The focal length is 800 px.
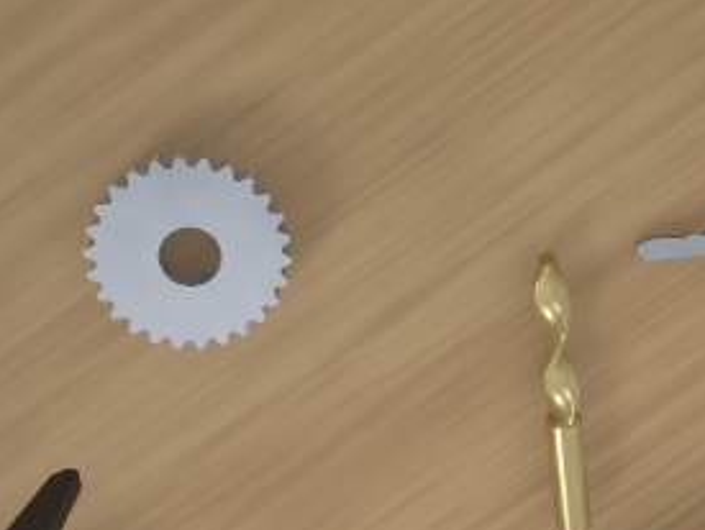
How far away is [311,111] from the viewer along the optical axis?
189mm

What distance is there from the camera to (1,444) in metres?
0.20

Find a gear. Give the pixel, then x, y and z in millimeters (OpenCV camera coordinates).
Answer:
(157, 280), at (-44, 4, 187)

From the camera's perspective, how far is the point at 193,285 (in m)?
0.19

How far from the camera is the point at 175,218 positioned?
0.602ft
